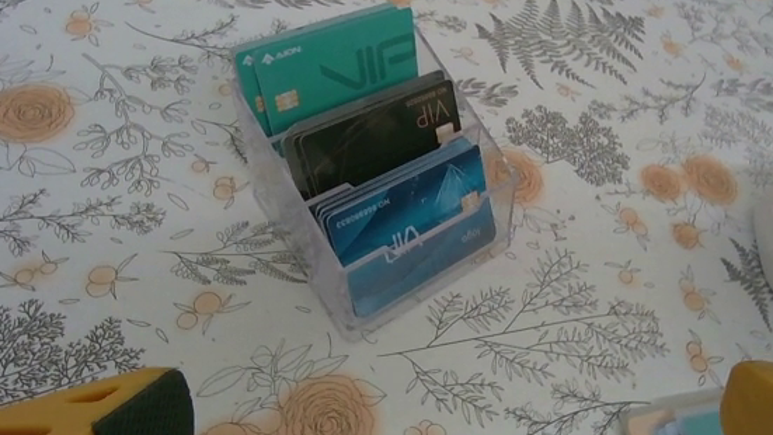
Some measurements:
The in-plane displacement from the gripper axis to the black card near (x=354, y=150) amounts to 45 millimetres to the left and 23 millimetres down.
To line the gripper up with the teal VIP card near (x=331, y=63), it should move 57 millimetres to the left and 12 millimetres up.
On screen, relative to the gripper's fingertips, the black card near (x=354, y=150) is higher.
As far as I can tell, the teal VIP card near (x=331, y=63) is 265 millimetres from the camera.
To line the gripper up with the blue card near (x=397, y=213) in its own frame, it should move 25 millimetres to the left and 49 millimetres down.
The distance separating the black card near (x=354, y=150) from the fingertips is 176 millimetres.
